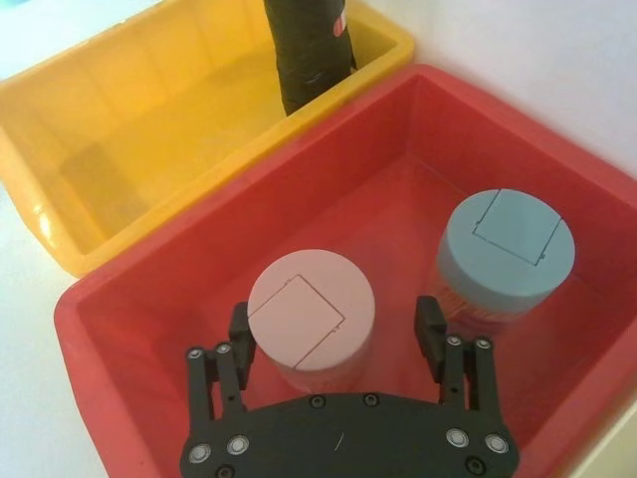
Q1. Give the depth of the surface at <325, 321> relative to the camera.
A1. ~14.6 cm

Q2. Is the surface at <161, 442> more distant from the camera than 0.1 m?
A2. Yes

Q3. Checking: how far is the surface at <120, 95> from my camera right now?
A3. ~30.3 cm

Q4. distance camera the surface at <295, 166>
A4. ~21.3 cm

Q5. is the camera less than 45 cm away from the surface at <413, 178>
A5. Yes

